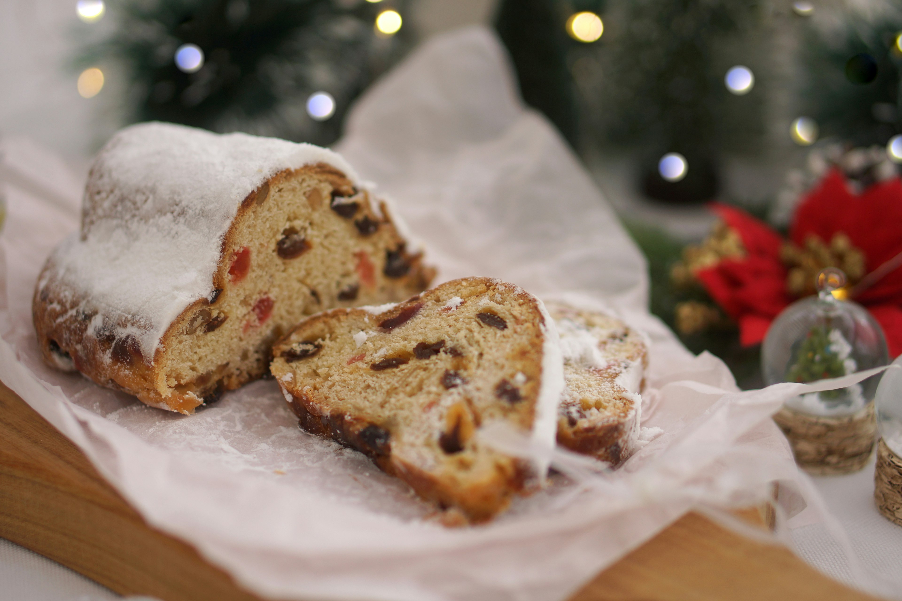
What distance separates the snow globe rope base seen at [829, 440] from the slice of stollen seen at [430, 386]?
about 6.5 inches
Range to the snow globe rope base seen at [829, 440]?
about 15.0 inches
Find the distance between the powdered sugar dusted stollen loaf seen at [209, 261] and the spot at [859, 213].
about 12.6 inches
